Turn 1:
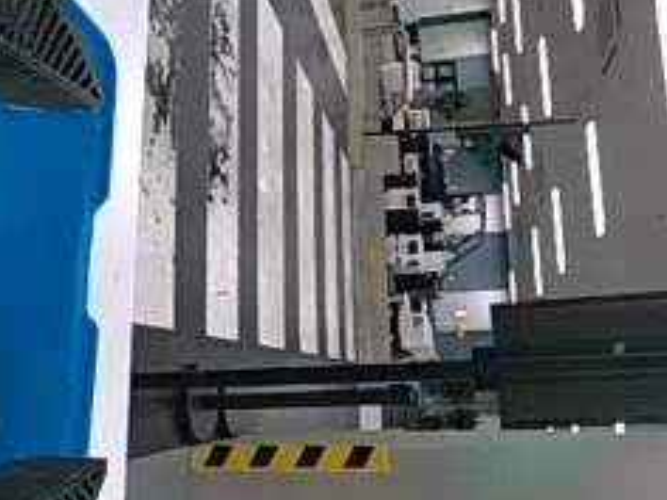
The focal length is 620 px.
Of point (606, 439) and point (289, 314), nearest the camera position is point (606, 439).
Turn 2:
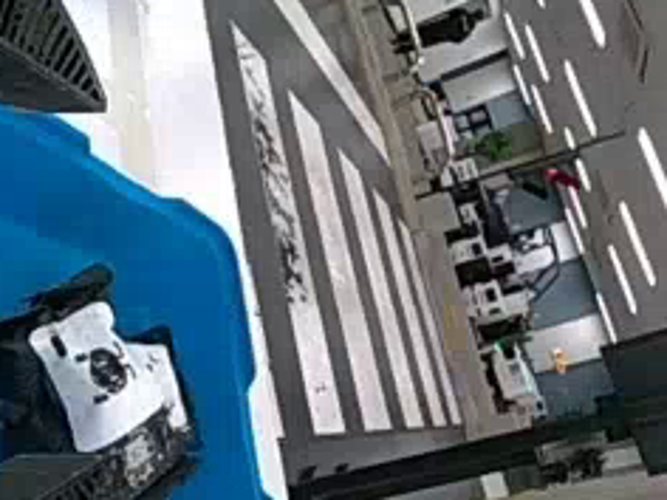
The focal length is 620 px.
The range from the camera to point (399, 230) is 21.0 feet.
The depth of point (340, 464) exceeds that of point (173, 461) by 8.1 feet.
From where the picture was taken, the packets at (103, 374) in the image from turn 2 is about 1.0 feet away.
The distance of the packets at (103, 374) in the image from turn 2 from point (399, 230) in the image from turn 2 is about 20.1 feet.
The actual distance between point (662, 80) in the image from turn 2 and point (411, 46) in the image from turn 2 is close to 10.8 feet.
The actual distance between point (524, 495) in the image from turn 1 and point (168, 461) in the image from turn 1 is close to 4.2 feet.
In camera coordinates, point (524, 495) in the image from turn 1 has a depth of 7.0 feet.
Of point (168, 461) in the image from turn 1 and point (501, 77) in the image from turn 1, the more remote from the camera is point (501, 77) in the image from turn 1.
